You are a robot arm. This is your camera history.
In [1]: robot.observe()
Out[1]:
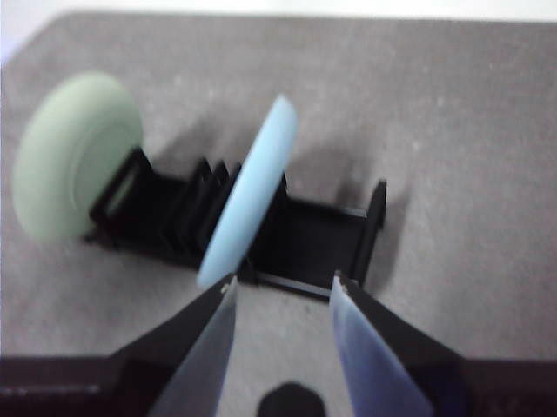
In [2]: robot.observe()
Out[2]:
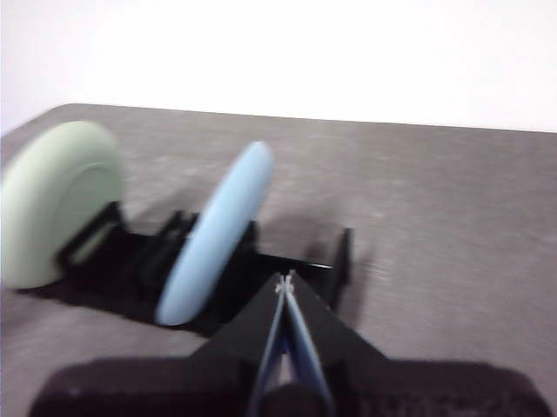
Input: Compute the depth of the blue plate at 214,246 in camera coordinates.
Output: 31.1 centimeters
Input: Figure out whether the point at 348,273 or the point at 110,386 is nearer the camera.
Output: the point at 110,386
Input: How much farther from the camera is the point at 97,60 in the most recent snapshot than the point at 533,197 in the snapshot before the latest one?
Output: 46.2 centimeters
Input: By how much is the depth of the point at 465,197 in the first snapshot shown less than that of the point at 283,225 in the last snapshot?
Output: 10.0 centimeters
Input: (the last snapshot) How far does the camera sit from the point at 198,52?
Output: 80.3 centimeters
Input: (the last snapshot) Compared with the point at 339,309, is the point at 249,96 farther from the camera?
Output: yes
